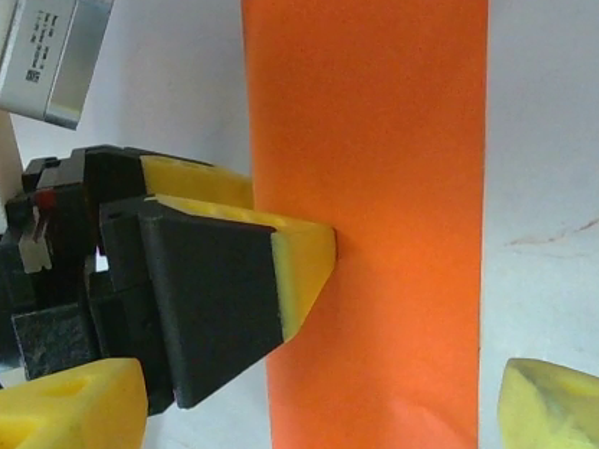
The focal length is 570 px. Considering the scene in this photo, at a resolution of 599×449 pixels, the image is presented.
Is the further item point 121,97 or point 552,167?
point 121,97

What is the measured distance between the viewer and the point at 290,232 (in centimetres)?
17.1

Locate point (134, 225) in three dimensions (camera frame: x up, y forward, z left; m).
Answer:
(0.000, 0.154, 0.044)

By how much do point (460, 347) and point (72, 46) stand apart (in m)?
0.151

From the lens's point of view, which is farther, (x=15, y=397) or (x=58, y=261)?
(x=58, y=261)

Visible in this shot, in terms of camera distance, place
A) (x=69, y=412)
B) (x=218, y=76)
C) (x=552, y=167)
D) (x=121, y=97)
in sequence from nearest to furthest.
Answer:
(x=69, y=412), (x=552, y=167), (x=218, y=76), (x=121, y=97)

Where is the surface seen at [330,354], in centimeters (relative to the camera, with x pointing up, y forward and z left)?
(-5.0, 22.4, -1.2)

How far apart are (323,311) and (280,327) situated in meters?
0.050

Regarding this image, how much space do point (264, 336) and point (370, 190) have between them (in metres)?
0.063

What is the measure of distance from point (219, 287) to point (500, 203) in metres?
0.084

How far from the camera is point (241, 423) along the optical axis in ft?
1.025

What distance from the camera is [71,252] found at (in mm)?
179

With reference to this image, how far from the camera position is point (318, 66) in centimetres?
20.4

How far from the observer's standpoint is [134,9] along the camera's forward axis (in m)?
0.319

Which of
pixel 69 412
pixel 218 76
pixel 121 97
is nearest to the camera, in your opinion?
pixel 69 412

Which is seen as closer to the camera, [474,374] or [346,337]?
[474,374]

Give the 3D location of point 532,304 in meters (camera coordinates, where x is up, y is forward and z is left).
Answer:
(-0.023, 0.161, -0.066)

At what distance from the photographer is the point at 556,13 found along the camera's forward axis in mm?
138

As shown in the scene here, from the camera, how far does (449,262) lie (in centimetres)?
18.1

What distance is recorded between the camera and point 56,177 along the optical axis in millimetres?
192

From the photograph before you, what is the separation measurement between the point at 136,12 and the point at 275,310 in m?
0.226

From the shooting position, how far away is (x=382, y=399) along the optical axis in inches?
8.46

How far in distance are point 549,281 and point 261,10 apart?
0.480ft
